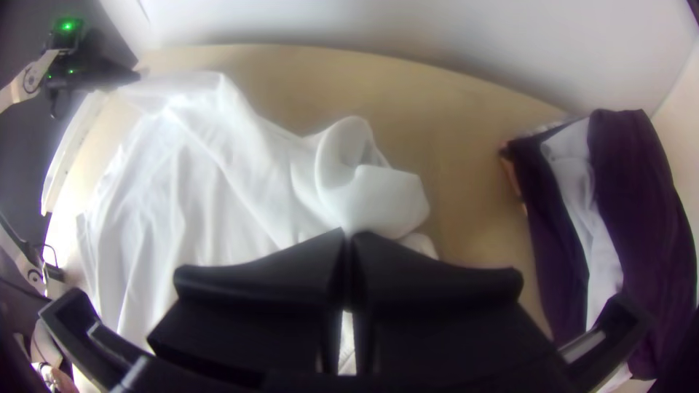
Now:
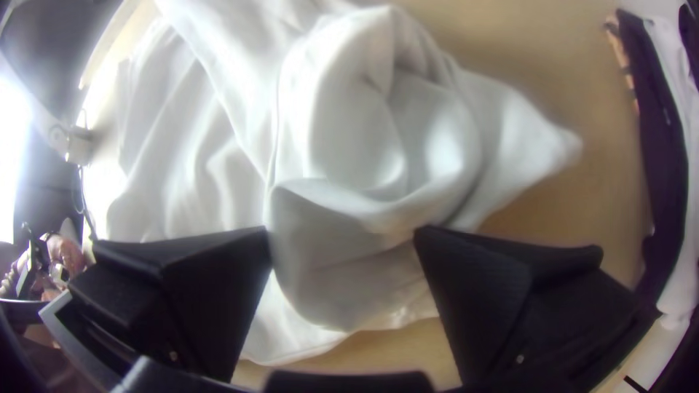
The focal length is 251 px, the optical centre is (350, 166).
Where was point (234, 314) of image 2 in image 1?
on the gripper
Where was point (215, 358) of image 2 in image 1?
on the gripper
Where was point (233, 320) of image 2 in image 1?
on the gripper
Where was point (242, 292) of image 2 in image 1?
on the gripper
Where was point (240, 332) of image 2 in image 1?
on the gripper
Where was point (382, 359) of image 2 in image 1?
out of view
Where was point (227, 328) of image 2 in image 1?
on the gripper
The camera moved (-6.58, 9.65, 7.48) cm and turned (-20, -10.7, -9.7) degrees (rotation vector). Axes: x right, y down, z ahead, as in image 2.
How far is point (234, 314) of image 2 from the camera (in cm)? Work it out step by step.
Same point in image 1: it moves with the camera, so can't triangulate
Depth ≈ 6.9 cm
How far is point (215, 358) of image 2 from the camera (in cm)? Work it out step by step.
Same point in image 1: it moves with the camera, so can't triangulate
Depth ≈ 5.3 cm
